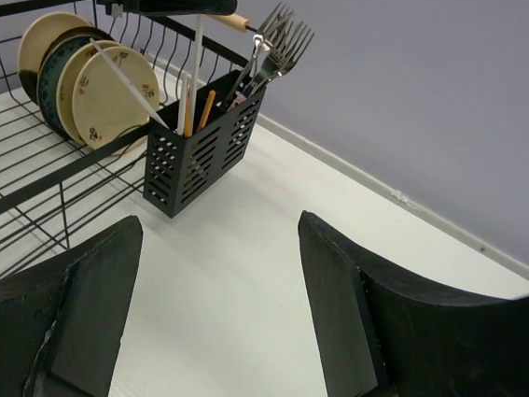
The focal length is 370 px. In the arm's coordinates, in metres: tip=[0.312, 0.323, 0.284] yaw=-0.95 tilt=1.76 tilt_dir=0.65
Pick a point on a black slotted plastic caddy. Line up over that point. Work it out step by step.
Black slotted plastic caddy: pixel (184, 165)
Going straight down, the gripper lands: below the image
Error right in the image ≈ -0.022 m
Error up in the image ≈ 0.191 m
Image right, in the arm's axes = (cos(yaw), sin(yaw)) = (cos(-0.95), sin(-0.95)) = (0.582, -0.813)
Image up, in the arm's axes = (-sin(yaw), cos(yaw)) = (0.813, 0.582)
Move = error right × image right + error up × image up = -0.022 × (0.582, -0.813) + 0.191 × (0.813, 0.582) = (0.142, 0.129) m
Goal = tip + move = (0.312, 0.323) + (0.142, 0.129) = (0.454, 0.452) m
Length of the move = √(0.142² + 0.129²) = 0.192 m
Already lined up (within 0.02 m)? 0.192 ≥ 0.02, so no
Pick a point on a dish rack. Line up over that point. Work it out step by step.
Dish rack: pixel (21, 193)
Going straight down, the gripper lands: below the image
Error right in the image ≈ -0.141 m
Error up in the image ≈ 0.108 m
Image right, in the arm's axes = (cos(yaw), sin(yaw)) = (cos(-0.95), sin(-0.95)) = (0.582, -0.813)
Image up, in the arm's axes = (-sin(yaw), cos(yaw)) = (0.813, 0.582)
Move = error right × image right + error up × image up = -0.141 × (0.582, -0.813) + 0.108 × (0.813, 0.582) = (0.006, 0.177) m
Goal = tip + move = (0.312, 0.323) + (0.006, 0.177) = (0.318, 0.500) m
Length of the move = √(0.006² + 0.177²) = 0.177 m
Already lined up (within 0.02 m)? 0.177 ≥ 0.02, so no
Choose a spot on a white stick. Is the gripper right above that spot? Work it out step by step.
White stick: pixel (152, 112)
Going straight down, the gripper lands: below the image
Error right in the image ≈ -0.058 m
Error up in the image ≈ 0.208 m
Image right, in the arm's axes = (cos(yaw), sin(yaw)) = (cos(-0.95), sin(-0.95)) = (0.582, -0.813)
Image up, in the arm's axes = (-sin(yaw), cos(yaw)) = (0.813, 0.582)
Move = error right × image right + error up × image up = -0.058 × (0.582, -0.813) + 0.208 × (0.813, 0.582) = (0.135, 0.168) m
Goal = tip + move = (0.312, 0.323) + (0.135, 0.168) = (0.447, 0.491) m
Length of the move = √(0.135² + 0.168²) = 0.216 m
Lined up (within 0.02 m)? 0.216 ≥ 0.02, so no
